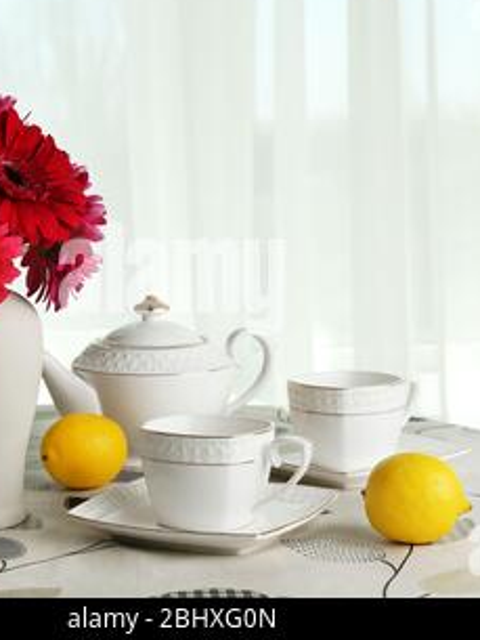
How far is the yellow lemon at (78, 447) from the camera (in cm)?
108.4
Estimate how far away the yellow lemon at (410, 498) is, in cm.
90.2
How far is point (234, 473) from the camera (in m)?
0.887
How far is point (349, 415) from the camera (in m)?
1.071
